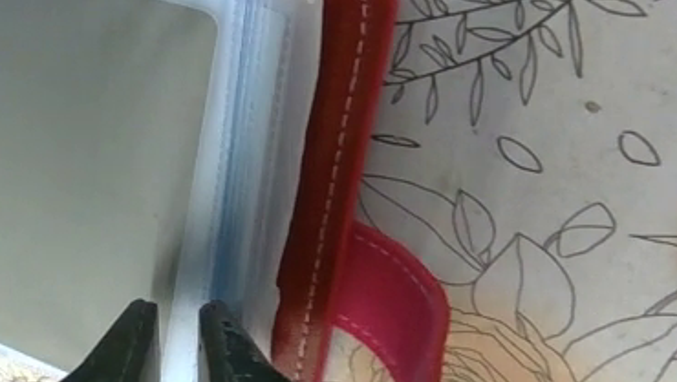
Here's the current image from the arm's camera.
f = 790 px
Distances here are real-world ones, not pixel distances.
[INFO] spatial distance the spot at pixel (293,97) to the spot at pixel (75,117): 0.04 meters
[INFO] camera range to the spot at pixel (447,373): 0.14 meters
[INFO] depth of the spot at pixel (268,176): 0.13 meters
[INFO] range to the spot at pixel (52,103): 0.14 meters
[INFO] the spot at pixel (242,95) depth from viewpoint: 0.13 meters
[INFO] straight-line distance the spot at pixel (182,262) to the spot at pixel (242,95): 0.04 meters
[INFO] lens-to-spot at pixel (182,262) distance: 0.14 meters
